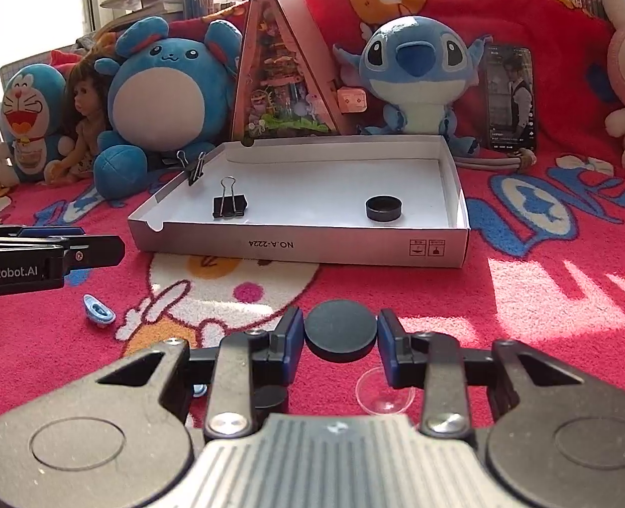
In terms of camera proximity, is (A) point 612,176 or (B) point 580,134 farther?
(B) point 580,134

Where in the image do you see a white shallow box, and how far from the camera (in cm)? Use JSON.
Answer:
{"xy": [294, 246], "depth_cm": 29.3}

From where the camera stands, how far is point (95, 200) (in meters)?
0.47

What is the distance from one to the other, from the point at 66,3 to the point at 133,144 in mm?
610

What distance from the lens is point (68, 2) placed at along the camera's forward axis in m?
0.65

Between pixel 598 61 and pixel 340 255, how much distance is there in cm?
51.3

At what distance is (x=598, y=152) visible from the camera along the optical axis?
40.0cm

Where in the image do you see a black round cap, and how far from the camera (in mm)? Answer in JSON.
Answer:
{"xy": [384, 209], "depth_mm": 349}

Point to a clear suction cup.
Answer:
(384,395)

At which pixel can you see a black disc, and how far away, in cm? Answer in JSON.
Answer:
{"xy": [340, 330], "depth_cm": 14.0}

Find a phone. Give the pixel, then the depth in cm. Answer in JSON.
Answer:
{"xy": [509, 96], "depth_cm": 44.5}

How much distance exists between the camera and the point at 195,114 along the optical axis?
1.604ft

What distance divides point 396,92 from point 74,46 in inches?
30.09

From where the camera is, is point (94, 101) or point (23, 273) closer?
point (23, 273)

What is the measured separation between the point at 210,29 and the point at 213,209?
30.3cm

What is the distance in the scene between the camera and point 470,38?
0.45 meters

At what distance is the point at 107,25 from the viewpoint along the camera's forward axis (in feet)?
1.78

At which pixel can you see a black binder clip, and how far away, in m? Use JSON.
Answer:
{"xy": [229, 204], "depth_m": 0.377}

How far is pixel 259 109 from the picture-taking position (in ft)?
1.66

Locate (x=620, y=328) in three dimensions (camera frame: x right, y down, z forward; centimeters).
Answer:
(20.5, 5.6, 18.6)

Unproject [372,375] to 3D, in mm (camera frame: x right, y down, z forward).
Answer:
(33, 70, 207)

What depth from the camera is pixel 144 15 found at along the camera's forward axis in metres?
0.52

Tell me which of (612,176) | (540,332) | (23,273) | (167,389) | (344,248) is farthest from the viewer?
(612,176)
